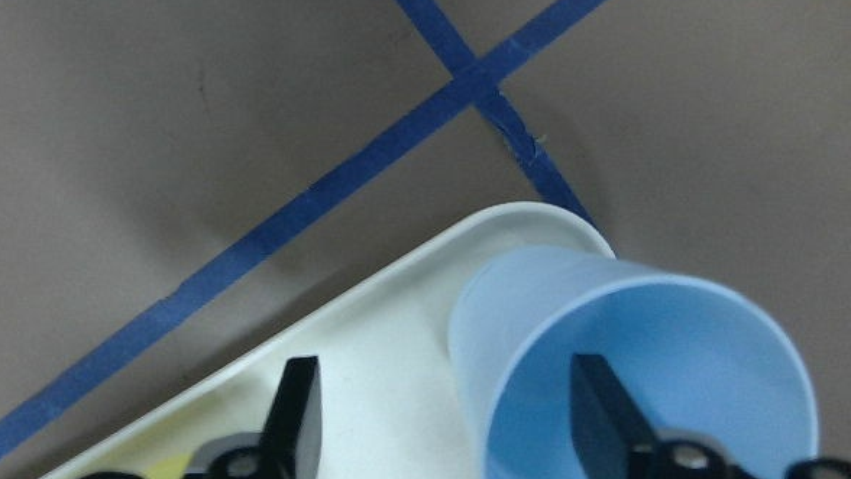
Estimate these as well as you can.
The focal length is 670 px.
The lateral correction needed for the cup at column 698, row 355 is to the right.
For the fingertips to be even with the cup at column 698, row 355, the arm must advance 2.2 centimeters.
